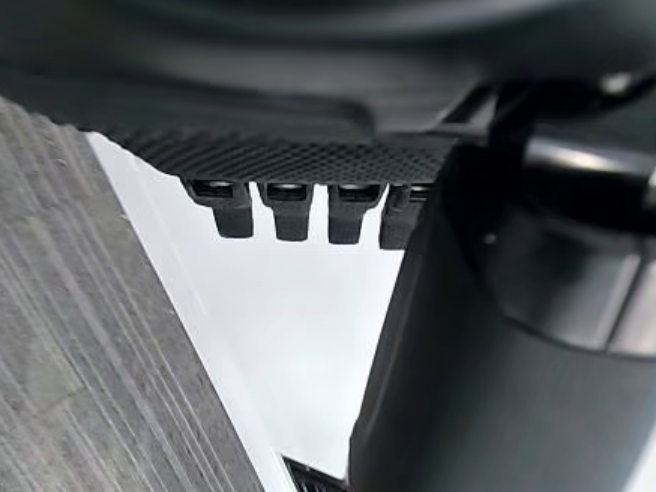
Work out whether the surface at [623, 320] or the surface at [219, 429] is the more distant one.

the surface at [219, 429]

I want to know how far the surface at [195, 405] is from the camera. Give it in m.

0.633 m

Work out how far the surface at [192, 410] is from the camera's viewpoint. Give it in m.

0.630 m

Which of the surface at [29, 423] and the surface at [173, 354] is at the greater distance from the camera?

the surface at [173, 354]

